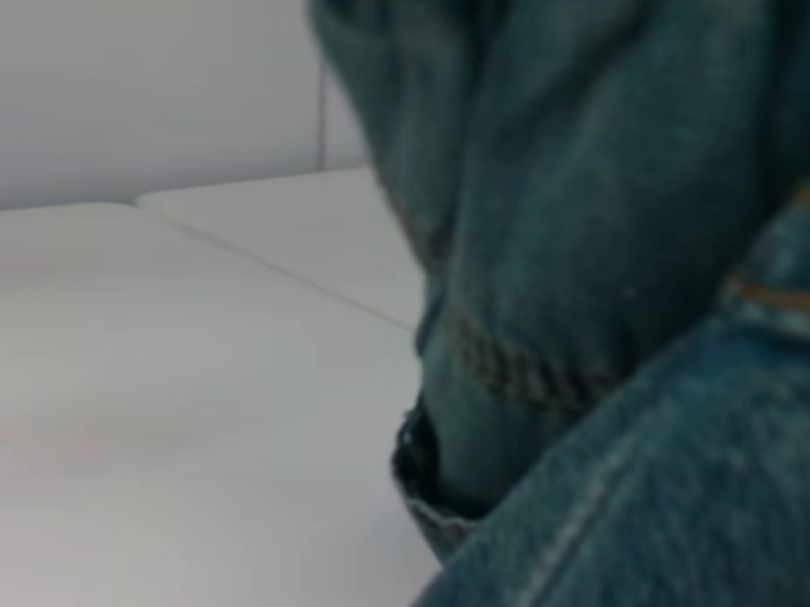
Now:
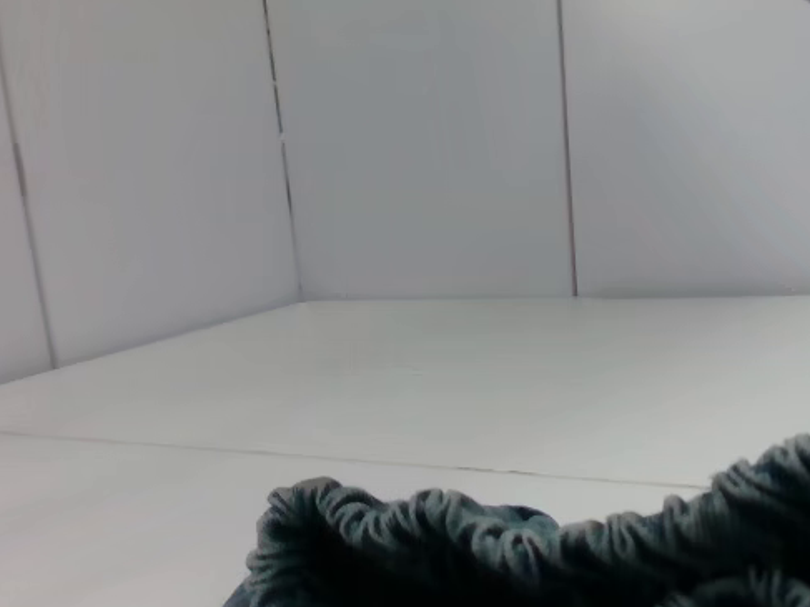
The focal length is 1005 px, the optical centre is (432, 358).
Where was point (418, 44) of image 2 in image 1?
out of view
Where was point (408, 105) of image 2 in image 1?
out of view
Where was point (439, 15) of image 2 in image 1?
out of view
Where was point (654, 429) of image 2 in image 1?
out of view
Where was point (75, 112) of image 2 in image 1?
out of view
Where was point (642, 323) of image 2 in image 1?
out of view
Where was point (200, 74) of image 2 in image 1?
out of view
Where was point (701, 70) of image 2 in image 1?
out of view
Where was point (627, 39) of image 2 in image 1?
out of view
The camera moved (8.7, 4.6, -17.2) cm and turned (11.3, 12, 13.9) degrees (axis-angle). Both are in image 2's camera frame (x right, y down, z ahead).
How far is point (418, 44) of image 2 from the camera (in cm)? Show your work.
Same point in image 1: out of view, so can't triangulate
Depth ≈ 115.2 cm
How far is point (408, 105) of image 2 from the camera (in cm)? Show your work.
Same point in image 1: out of view, so can't triangulate
Depth ≈ 117.5 cm
